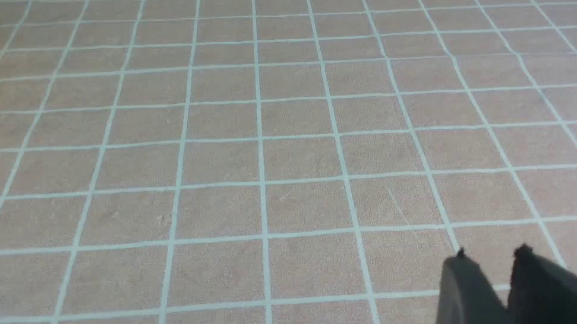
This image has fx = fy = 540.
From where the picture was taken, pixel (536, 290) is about 9.5 centimetres away.
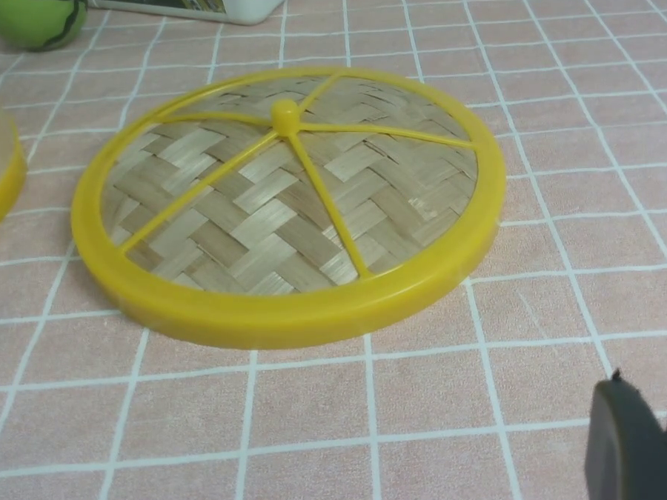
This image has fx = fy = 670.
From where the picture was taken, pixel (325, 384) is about 27.2 centimetres away.
